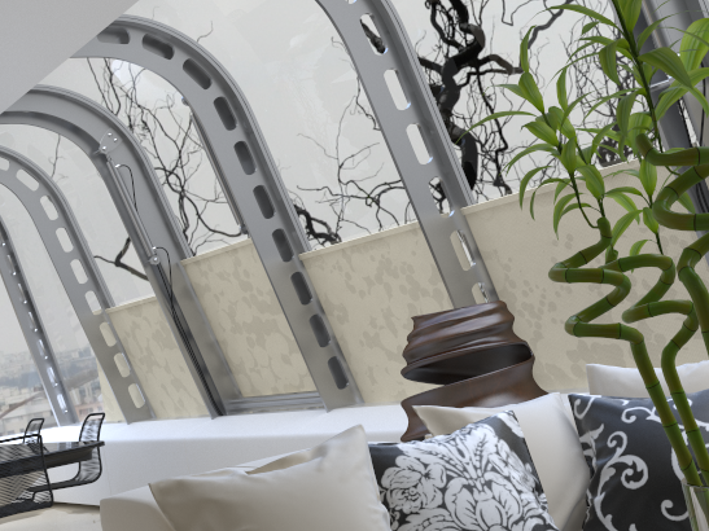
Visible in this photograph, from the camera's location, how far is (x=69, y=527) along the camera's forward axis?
9.06 metres

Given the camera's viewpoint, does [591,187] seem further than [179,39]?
No

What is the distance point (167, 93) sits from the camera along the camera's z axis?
25.0ft

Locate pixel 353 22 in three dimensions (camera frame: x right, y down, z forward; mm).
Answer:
(-14, -1202, 5830)

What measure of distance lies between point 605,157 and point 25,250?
6872 mm

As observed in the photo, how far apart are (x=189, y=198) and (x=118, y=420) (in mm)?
3242

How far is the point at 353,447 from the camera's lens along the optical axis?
300 centimetres

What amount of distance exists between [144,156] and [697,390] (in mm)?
5532

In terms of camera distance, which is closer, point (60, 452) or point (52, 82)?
point (60, 452)

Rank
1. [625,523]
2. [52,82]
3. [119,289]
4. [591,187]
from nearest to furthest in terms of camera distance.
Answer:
[591,187]
[625,523]
[52,82]
[119,289]

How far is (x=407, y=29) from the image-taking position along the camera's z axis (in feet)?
19.4

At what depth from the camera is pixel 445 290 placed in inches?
250

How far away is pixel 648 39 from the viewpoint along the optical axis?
4.68m

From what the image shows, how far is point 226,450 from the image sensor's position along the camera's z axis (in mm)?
7848

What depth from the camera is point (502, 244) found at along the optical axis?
5898 millimetres

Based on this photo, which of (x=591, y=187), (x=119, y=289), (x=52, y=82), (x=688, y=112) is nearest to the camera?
(x=591, y=187)

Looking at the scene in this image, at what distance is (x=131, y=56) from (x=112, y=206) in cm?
243

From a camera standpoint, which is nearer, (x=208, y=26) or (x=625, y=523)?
(x=625, y=523)

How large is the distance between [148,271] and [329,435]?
2285mm

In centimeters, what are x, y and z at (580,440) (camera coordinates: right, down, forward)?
(67, 53, 351)

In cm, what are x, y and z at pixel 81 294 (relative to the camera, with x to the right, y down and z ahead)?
(-233, 24, 965)

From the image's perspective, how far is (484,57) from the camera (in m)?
5.60

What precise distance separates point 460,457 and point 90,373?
26.7ft
